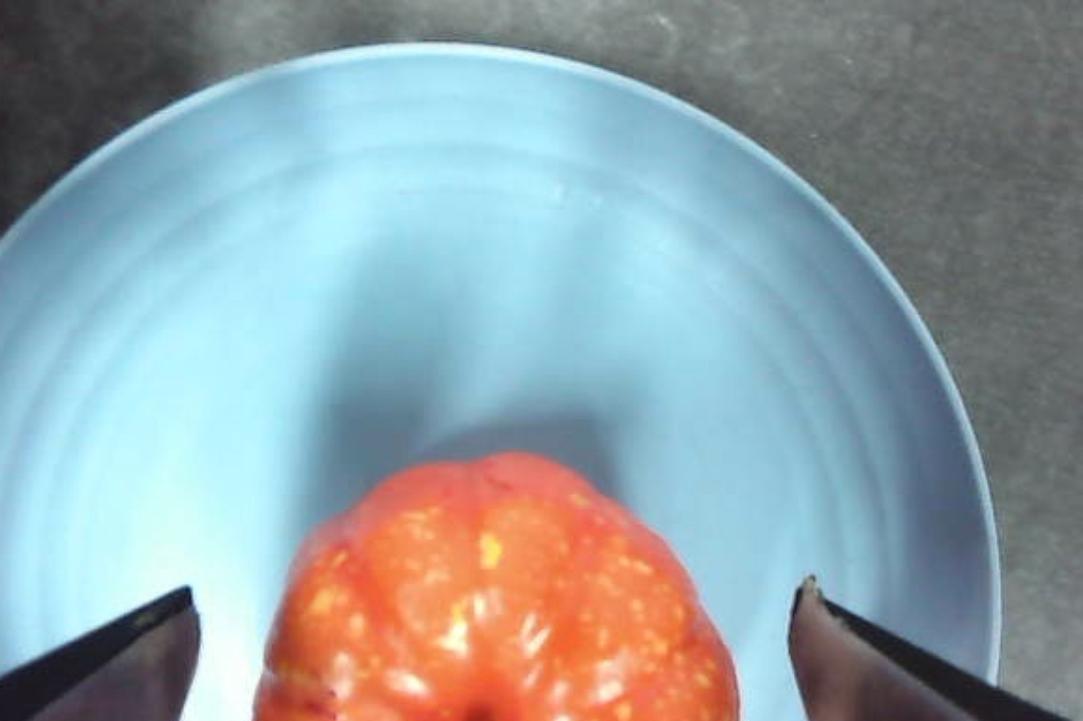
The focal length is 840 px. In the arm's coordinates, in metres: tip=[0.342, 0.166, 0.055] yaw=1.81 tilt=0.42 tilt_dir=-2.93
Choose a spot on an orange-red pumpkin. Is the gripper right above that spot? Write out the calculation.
Orange-red pumpkin: at (495, 675)
Where the gripper would land: (497, 610)
Error right in the picture ≈ -0.001 m
Error up in the picture ≈ -0.007 m
Picture right, in the arm's axes = (cos(yaw), sin(yaw)) = (cos(1.81), sin(1.81)) = (-0.237, 0.972)
Picture up, in the arm's axes = (-sin(yaw), cos(yaw)) = (-0.972, -0.237)
Move = error right × picture right + error up × picture up = -0.001 × (-0.237, 0.972) + (-0.007) × (-0.972, -0.237) = (0.007, 0.001) m
Goal = tip + move = (0.342, 0.166) + (0.007, 0.001) = (0.349, 0.167) m
Length of the move = √(0.007² + 0.001²) = 0.007 m
Lined up (within 0.02 m)? 0.007 < 0.02, so yes
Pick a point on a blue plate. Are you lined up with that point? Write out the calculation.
Blue plate: at (446, 244)
Where the gripper would land: (497, 610)
Error right in the picture ≈ -0.010 m
Error up in the picture ≈ 0.068 m
Picture right, in the arm's axes = (cos(yaw), sin(yaw)) = (cos(1.81), sin(1.81)) = (-0.237, 0.972)
Picture up, in the arm's axes = (-sin(yaw), cos(yaw)) = (-0.972, -0.237)
Move = error right × picture right + error up × picture up = -0.010 × (-0.237, 0.972) + 0.068 × (-0.972, -0.237) = (-0.064, -0.026) m
Goal = tip + move = (0.342, 0.166) + (-0.064, -0.026) = (0.278, 0.140) m
Length of the move = √((-0.064)² + (-0.026)²) = 0.069 m
Lined up (within 0.02 m)? 0.069 ≥ 0.02, so no
